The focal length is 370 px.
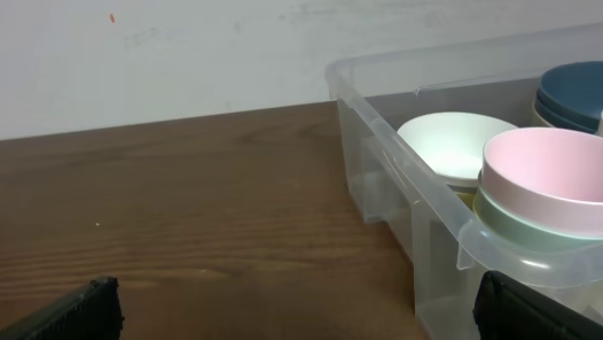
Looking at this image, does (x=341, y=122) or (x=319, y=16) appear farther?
(x=319, y=16)

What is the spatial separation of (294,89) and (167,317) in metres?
0.399

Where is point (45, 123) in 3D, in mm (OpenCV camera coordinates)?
(-409, -74, 575)

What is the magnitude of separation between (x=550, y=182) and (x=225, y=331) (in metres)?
0.236

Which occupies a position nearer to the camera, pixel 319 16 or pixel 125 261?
pixel 125 261

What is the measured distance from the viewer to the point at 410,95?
0.391m

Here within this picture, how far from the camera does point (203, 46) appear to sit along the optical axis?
1.767 ft

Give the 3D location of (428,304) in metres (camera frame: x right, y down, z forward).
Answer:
(0.086, 0.092, 0.259)

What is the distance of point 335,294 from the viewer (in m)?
0.298

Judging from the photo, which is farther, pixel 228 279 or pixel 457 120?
pixel 457 120

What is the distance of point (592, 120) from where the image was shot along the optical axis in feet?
0.983

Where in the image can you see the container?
[381, 103]

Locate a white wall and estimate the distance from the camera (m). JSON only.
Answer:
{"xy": [150, 33], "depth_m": 0.520}

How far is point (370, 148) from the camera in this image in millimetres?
268

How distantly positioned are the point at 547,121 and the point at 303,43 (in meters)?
0.340

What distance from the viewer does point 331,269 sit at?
320 millimetres

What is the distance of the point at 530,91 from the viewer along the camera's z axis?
416 mm

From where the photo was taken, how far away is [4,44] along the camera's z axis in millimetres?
505

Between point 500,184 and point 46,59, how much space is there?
0.601 m

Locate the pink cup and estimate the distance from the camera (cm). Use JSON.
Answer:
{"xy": [569, 172], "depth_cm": 21.1}
